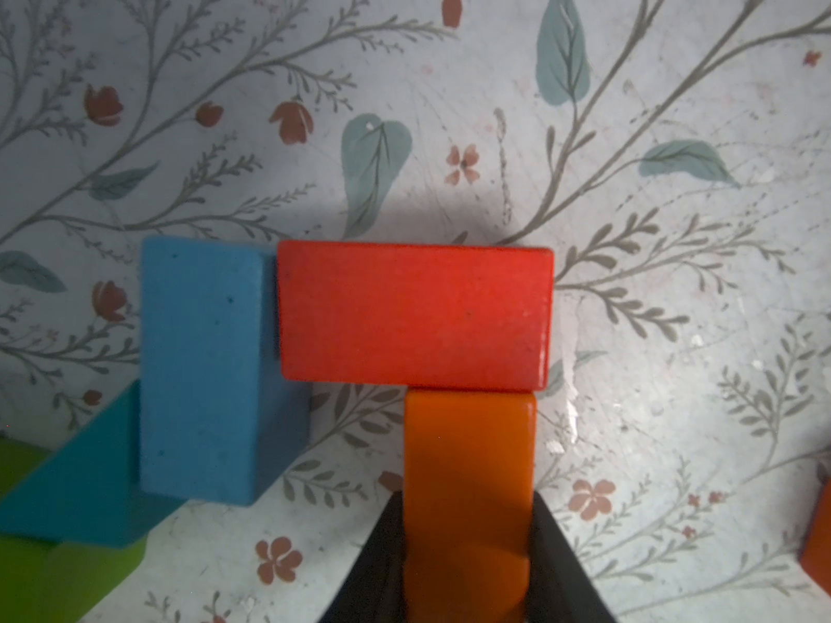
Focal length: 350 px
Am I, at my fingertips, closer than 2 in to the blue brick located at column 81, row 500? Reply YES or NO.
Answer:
NO
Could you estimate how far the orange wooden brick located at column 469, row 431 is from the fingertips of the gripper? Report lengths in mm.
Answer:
32
